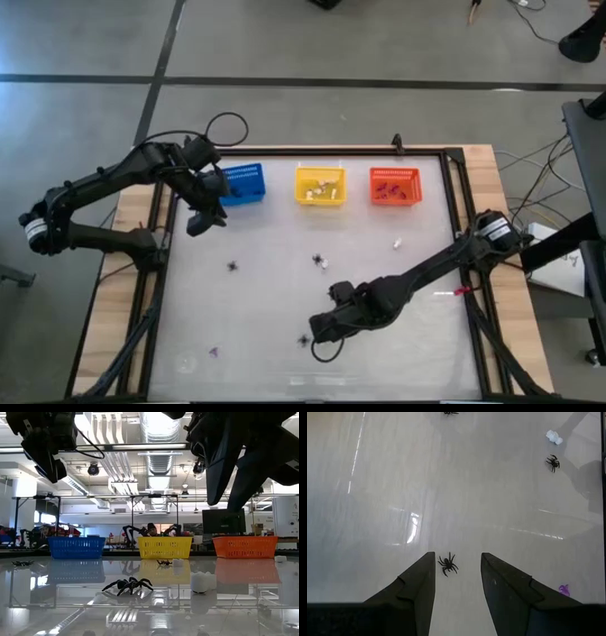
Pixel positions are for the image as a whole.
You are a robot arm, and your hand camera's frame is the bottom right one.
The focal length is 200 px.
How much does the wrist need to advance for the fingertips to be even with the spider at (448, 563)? Close to 16.1 cm.
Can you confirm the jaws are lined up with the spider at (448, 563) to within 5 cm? No
